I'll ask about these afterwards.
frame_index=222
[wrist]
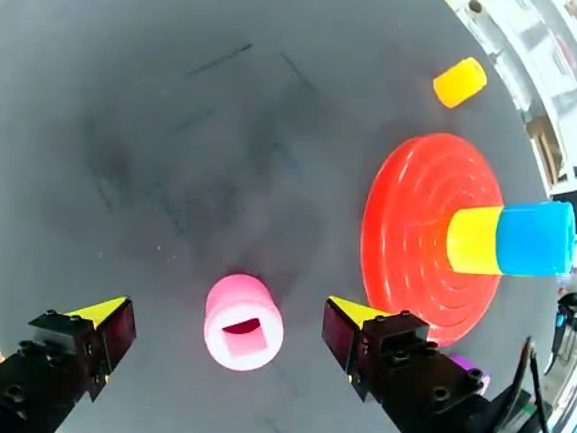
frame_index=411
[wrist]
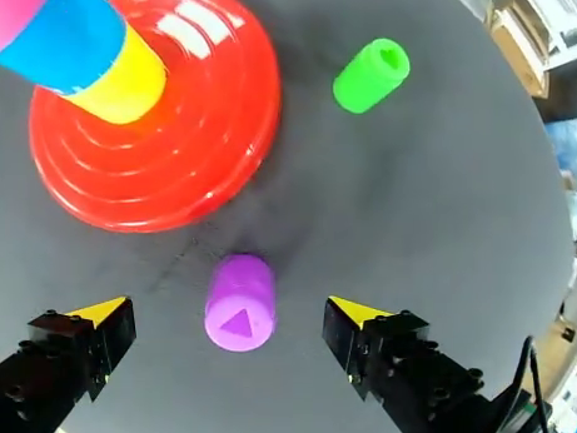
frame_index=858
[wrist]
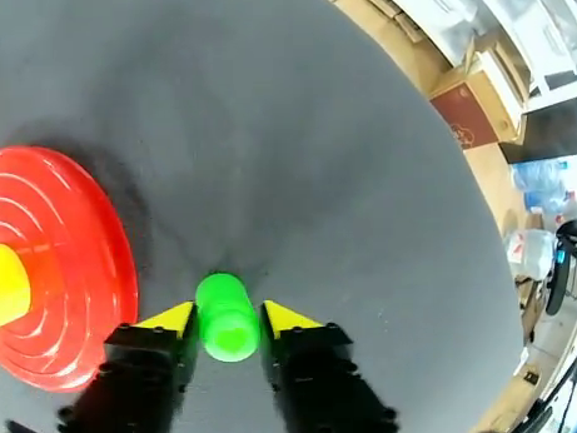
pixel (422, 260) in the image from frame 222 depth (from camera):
158 millimetres.
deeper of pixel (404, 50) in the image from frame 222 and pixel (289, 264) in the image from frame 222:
Pixel (404, 50) in the image from frame 222.
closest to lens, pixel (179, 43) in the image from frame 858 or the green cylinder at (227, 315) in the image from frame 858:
The green cylinder at (227, 315) in the image from frame 858.
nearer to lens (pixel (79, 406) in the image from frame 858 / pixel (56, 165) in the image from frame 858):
Pixel (79, 406) in the image from frame 858.
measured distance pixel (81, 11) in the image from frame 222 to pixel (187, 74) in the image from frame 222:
149 millimetres.
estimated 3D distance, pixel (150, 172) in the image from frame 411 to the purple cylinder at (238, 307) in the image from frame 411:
82 millimetres.
